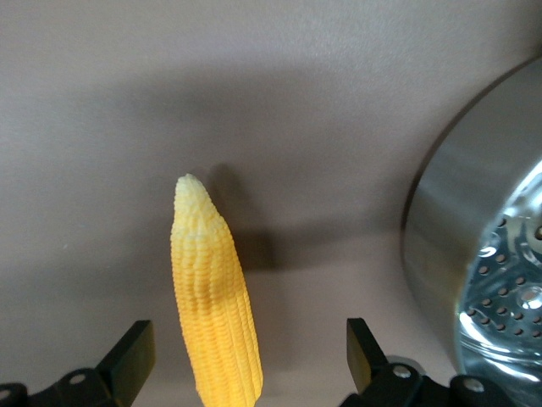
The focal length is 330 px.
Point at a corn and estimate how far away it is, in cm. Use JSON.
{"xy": [215, 314], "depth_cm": 19.6}
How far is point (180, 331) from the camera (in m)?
0.26
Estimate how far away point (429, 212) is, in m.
0.18
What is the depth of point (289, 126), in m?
0.20
